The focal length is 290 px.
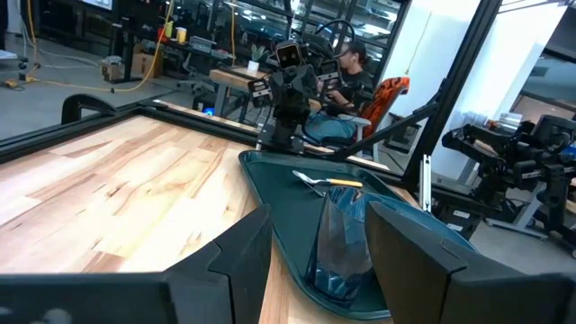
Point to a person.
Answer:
(346, 76)

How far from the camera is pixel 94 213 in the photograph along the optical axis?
1.165ft

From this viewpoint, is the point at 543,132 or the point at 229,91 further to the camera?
the point at 229,91

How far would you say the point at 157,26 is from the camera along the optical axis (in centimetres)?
382.4

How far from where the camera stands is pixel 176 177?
491 millimetres

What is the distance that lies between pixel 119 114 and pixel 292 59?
0.401 metres

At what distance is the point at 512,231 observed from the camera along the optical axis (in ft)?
10.713

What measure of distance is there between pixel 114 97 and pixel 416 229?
430.9 cm

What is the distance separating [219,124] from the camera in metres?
0.800

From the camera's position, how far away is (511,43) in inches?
142.67

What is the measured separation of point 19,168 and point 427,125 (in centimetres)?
80.2

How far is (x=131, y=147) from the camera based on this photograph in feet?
1.806

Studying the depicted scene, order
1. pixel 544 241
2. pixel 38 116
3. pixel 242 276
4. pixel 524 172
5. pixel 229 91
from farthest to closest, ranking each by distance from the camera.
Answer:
1. pixel 544 241
2. pixel 38 116
3. pixel 229 91
4. pixel 524 172
5. pixel 242 276

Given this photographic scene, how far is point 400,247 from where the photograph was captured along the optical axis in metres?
0.077

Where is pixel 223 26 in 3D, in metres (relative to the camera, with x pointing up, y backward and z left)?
(1.855, -3.878, 0.898)

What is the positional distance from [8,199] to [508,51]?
474.9 centimetres

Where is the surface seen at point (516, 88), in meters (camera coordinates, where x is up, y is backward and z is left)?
(0.972, -3.658, -2.860)

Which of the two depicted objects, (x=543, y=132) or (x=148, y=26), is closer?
(x=543, y=132)
